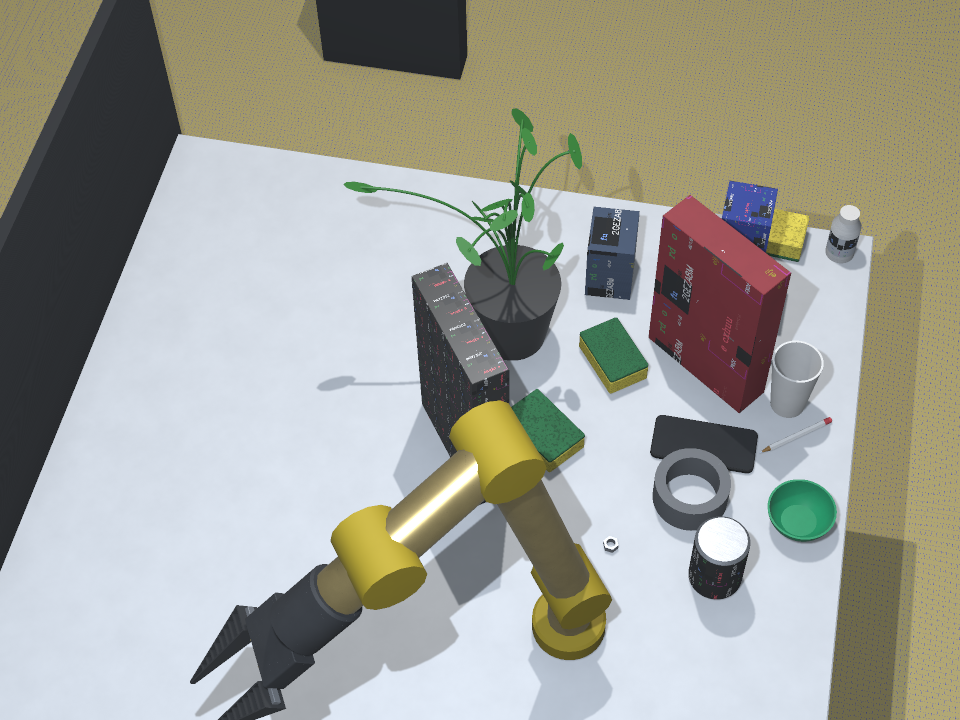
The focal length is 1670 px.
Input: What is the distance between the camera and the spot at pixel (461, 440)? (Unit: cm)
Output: 179
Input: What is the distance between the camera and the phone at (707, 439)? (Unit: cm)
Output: 244
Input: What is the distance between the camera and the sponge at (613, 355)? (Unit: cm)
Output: 249
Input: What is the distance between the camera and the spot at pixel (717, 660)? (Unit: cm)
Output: 225
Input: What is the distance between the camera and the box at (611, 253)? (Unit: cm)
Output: 250
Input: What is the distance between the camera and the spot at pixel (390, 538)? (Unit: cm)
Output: 176
